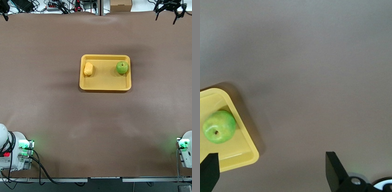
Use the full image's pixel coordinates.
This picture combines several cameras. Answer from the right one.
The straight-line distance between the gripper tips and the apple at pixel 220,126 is 316 millimeters.
